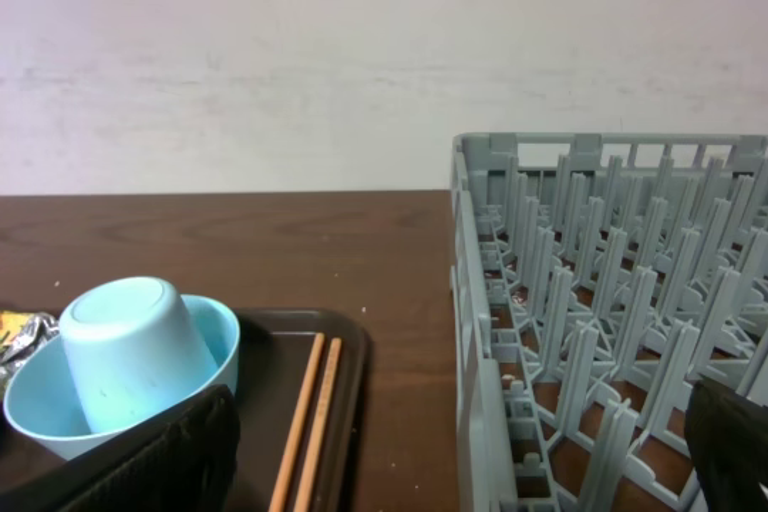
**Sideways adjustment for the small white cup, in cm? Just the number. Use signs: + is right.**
-17

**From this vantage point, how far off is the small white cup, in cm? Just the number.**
25

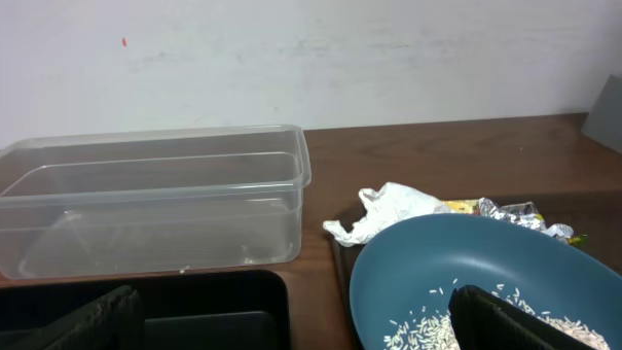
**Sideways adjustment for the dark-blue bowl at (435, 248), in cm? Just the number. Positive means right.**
13

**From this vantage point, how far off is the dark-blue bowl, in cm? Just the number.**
31

